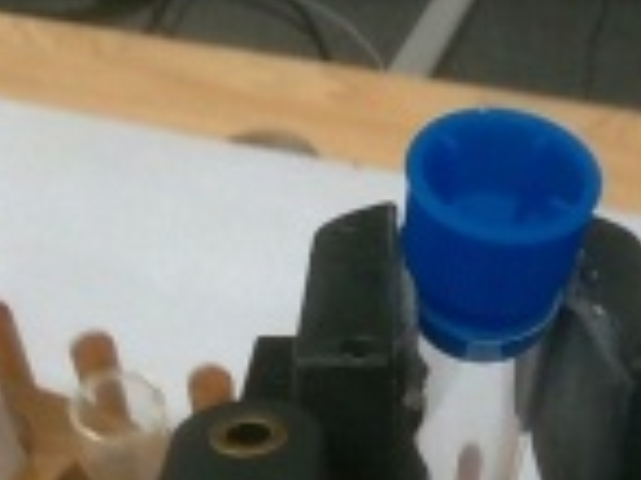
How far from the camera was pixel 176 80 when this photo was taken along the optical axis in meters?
0.469

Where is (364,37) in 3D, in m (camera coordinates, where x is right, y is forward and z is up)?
(0.080, 1.664, 0.356)

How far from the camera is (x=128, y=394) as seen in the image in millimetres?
161

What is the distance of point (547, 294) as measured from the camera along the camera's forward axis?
80mm

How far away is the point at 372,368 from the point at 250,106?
0.384m

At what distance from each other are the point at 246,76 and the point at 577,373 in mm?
400

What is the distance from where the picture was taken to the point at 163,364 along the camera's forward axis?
1.009 feet

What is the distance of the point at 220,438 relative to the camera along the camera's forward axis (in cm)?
7.0

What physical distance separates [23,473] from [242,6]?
166.1cm

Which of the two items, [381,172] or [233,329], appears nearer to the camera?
[233,329]

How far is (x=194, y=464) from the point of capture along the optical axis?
0.219 feet

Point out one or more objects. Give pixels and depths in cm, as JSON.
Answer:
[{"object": "blue cap", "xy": [499, 237], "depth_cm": 7.5}]

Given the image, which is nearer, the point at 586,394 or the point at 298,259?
the point at 586,394

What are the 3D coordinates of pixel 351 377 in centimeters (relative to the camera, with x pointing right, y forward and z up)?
(0.3, 7.4, -1.1)

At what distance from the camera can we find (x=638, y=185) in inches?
15.49

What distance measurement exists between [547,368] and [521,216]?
0.054 ft

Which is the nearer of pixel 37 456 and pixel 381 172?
pixel 37 456

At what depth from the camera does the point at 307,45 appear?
5.450 feet
